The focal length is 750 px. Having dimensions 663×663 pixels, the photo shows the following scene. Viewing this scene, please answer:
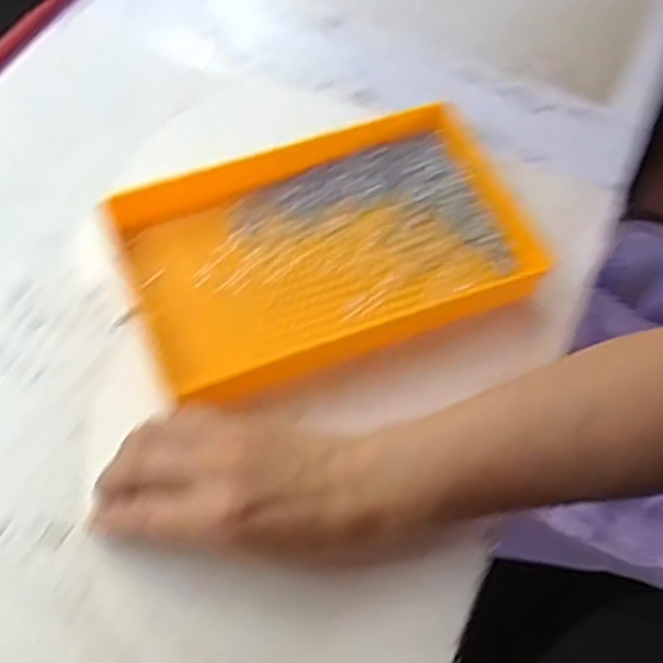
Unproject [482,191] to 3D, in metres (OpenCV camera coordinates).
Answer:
(0.097, -0.090, 0.507)

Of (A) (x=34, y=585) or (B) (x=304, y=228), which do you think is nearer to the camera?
(A) (x=34, y=585)

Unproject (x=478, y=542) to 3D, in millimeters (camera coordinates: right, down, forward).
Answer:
(81, 117, 414)

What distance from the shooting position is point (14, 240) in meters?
0.496

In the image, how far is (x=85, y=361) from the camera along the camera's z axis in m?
0.438

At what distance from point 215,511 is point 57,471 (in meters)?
0.123

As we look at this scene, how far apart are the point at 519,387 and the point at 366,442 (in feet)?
0.273

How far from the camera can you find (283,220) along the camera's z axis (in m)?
0.497

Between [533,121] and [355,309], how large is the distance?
0.741 feet

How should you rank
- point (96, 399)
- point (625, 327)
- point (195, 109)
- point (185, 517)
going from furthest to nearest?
point (625, 327), point (195, 109), point (96, 399), point (185, 517)

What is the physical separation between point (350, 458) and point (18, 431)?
19.6 cm

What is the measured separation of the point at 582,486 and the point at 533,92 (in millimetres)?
331

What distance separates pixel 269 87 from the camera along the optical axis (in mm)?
567

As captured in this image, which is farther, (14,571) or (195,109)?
(195,109)

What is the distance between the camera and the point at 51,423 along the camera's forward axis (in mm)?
427

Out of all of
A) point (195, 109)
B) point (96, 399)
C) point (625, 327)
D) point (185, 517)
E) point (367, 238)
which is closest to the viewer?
point (185, 517)

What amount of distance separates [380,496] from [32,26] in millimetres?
456

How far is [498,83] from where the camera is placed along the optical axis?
59.5 centimetres

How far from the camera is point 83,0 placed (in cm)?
59.2

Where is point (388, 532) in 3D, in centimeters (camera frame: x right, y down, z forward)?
(2.8, 10.0, 37.0)

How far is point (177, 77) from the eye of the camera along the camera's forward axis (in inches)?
22.50

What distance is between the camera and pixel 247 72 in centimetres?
56.7

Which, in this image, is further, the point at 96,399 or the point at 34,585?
the point at 96,399
